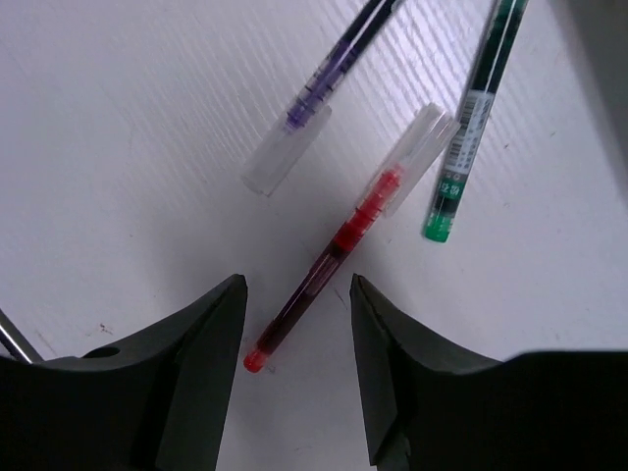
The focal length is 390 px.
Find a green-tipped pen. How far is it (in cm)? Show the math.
Location: (471, 129)
Opposite edges: (458, 113), (486, 123)
Span in pixels = sqrt((486 - 458)^2 + (123 - 113)^2) = 30 px
Real span ≈ 1.1 cm
Depth = focal length * real span / span in pixels = 390 * 1.1 / 30 = 14.3 cm
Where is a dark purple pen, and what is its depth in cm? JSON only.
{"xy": [329, 69], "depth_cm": 14.8}
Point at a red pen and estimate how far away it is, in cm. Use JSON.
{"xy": [324, 270], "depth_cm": 16.8}
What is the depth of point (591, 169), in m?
0.150
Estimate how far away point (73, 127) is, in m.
0.167
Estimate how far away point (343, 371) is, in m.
0.186
